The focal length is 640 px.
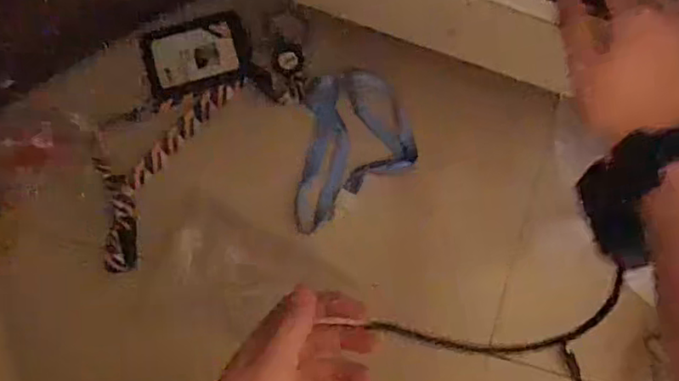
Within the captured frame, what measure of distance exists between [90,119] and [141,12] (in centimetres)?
11.5

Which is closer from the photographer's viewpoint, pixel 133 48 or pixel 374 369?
pixel 133 48

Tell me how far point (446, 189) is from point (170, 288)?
0.967 feet

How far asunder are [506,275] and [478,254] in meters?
0.04

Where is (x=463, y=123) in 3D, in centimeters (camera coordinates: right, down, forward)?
(12.7, -6.8, 65.2)

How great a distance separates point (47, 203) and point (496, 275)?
1.479 feet

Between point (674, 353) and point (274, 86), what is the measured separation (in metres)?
0.43

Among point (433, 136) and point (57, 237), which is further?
point (433, 136)

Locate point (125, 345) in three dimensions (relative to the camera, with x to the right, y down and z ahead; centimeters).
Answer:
(-19.1, 13.9, 56.8)

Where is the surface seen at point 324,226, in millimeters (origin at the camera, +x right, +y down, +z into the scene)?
(-16, 38, 654)

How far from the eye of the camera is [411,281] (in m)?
0.68

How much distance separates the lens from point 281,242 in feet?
2.08

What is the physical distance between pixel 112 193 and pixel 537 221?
16.71 inches

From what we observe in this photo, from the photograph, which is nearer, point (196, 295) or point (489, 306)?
point (196, 295)

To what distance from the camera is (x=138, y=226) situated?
0.62 m

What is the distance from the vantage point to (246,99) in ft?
2.09

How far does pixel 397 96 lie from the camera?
0.65m

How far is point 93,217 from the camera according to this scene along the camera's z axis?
1.989ft

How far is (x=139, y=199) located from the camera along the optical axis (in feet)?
2.04

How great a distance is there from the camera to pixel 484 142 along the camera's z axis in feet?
2.14

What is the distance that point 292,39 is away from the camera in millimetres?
632
